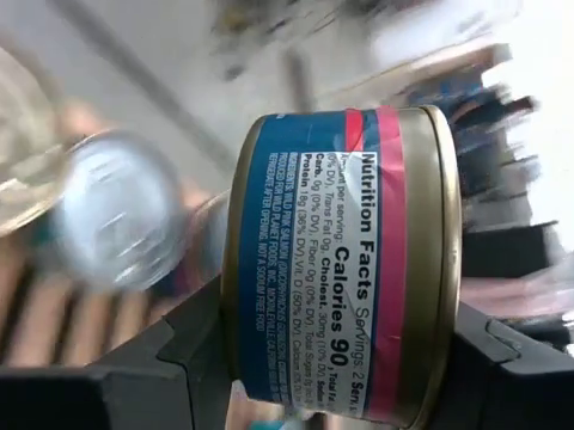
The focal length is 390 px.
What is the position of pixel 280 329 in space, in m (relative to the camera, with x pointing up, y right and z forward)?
(-0.023, -0.001, 0.078)

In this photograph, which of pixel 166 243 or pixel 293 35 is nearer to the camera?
pixel 166 243

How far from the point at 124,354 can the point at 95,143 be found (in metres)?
0.175

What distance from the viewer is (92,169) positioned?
199 millimetres

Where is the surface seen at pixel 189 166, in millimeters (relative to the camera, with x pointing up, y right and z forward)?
(232, -470, 1853)

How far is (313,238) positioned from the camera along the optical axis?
0.252ft

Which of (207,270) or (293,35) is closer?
(207,270)

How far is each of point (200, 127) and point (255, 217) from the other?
1.988 metres

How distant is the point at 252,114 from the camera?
2438 mm

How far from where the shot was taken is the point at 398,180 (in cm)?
7.7

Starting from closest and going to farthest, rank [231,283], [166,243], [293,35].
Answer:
[231,283]
[166,243]
[293,35]

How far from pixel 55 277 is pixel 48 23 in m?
1.497

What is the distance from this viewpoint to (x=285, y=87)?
2883mm

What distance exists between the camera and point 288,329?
7.8 centimetres

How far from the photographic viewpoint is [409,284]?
7.3cm

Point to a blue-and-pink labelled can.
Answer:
(341, 256)

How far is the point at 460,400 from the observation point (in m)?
0.068

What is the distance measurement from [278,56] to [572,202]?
280.0 cm
